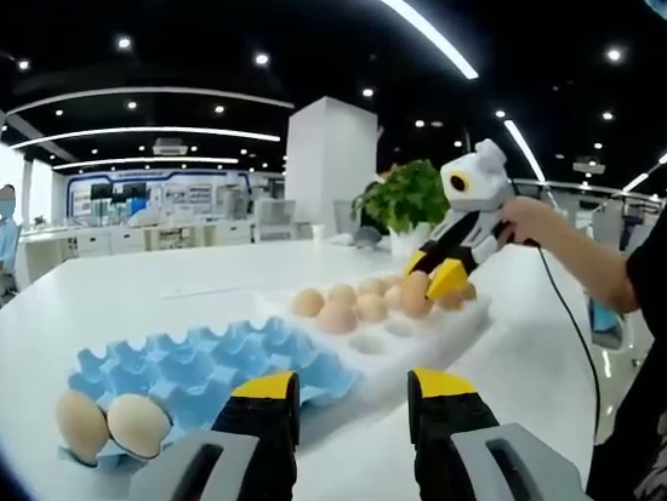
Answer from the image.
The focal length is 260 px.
**Which object lies further away from the lens, the white table seen at (132, 301) or the surface at (486, 239)?**
The white table seen at (132, 301)

**Camera-to-surface at (328, 123) range? A rough figure will do.**
Around 3.4 m

**Which is nearer in depth, the surface at (438, 340) or the surface at (244, 81)?**
The surface at (438, 340)

**Checking: how far is the surface at (244, 81) from the white table seen at (132, 301)? A rough figure will do.**
Around 3.8 m

**What's the distance from my viewpoint to the surface at (512, 215)? A rough figure will do.**
Around 0.3 m

